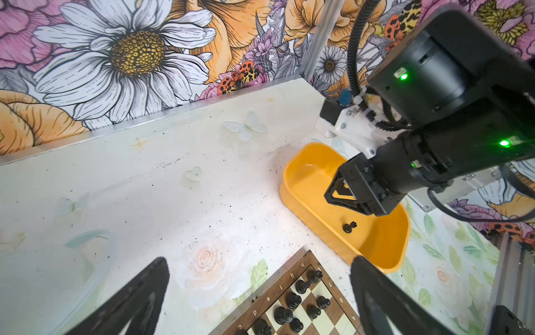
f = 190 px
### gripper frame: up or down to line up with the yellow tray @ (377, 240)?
down

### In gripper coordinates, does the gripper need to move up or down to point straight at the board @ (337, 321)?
down

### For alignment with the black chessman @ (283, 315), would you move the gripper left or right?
right

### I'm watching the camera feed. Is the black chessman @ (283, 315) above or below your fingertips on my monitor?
below

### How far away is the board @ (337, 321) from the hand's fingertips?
288 mm

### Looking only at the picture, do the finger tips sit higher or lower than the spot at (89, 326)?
higher

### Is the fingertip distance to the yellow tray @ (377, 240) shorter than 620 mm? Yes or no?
yes

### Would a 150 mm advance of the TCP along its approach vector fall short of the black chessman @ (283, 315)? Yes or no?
no

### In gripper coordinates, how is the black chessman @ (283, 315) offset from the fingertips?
34 mm to the right, 217 mm down and 86 mm forward

